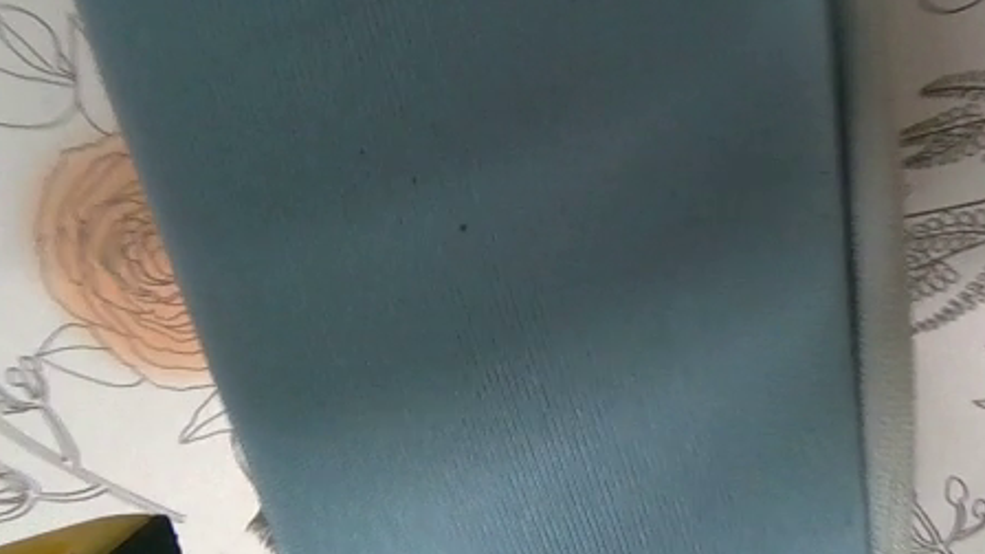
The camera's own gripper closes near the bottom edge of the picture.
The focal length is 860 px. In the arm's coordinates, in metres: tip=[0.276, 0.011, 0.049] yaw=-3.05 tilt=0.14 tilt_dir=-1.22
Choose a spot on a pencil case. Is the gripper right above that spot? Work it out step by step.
Pencil case: pixel (500, 181)
Where the gripper would land: (605, 502)
Gap right in the picture ≈ -0.010 m
Gap up in the picture ≈ 0.039 m
Picture right, in the arm's axes = (cos(yaw), sin(yaw)) = (cos(-3.05), sin(-3.05)) = (-0.996, -0.091)
Picture up, in the arm's axes = (-sin(yaw), cos(yaw)) = (0.091, -0.996)
Move = gap right × picture right + gap up × picture up = -0.010 × (-0.996, -0.091) + 0.039 × (0.091, -0.996) = (0.014, -0.038) m
Goal = tip + move = (0.276, 0.011) + (0.014, -0.038) = (0.290, -0.027) m
Length of the move = √(0.014² + (-0.038)²) = 0.040 m
Lined up (within 0.02 m)? 0.040 ≥ 0.02, so no
